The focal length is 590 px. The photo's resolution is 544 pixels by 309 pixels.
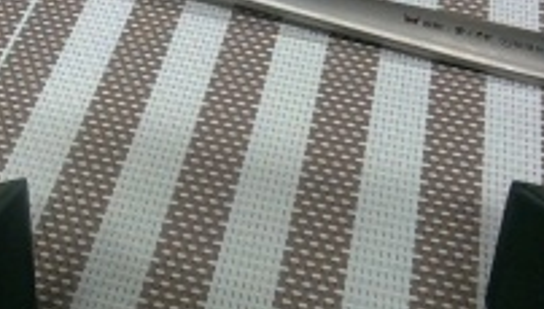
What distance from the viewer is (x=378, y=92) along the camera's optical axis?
0.417 feet

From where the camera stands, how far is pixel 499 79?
0.432ft

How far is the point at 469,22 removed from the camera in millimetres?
134

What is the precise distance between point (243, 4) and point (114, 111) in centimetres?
3.9

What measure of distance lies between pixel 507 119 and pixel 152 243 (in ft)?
0.25

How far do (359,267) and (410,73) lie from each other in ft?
0.15

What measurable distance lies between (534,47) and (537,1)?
1.9 centimetres

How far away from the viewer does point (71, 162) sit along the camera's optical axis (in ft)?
0.37

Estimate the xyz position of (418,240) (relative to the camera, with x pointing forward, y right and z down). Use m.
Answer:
(0.110, 0.026, 0.016)

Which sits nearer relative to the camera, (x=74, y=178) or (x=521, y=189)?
(x=521, y=189)

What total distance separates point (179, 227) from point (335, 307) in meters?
0.03

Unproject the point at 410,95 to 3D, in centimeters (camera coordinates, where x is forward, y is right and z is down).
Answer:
(12.7, 2.8, -1.2)

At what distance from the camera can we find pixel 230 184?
0.369ft

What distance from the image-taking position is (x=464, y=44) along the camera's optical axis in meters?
0.13

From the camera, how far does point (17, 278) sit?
77 millimetres

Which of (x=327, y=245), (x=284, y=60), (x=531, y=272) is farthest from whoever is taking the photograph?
(x=284, y=60)

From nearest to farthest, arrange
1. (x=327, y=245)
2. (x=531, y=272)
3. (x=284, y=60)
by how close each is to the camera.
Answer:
(x=531, y=272), (x=327, y=245), (x=284, y=60)

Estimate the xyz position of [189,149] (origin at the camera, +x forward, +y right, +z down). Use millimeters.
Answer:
(116, -17, -1)

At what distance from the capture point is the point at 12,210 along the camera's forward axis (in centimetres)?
7.6

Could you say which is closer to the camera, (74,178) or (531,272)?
(531,272)

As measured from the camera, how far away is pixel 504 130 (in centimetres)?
12.5

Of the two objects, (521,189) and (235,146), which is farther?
(235,146)
